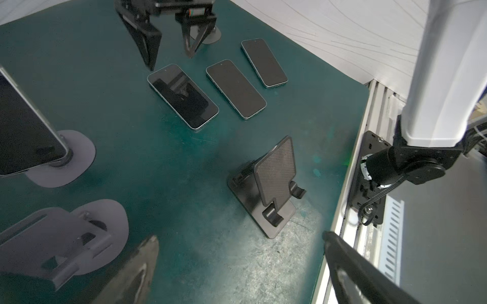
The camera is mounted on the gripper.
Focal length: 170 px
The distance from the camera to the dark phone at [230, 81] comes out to 0.381 meters.
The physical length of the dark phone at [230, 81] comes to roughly 0.145 meters.
